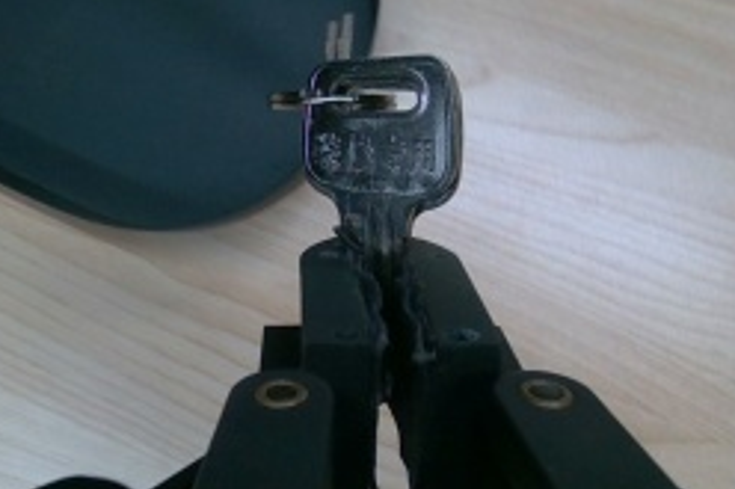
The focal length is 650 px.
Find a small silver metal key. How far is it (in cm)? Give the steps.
Position in the image: (380, 149)
Edge pixels: (343, 64), (428, 210)
Apparent size = sqrt((428 - 343)^2 + (210 - 64)^2) = 169 px
Real size ≈ 2.6 cm
Depth = focal length * real size / apparent size = 650 * 2.6 / 169 = 10.0 cm
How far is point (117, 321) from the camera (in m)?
0.24
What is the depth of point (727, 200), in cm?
23.1
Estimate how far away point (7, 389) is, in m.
0.24
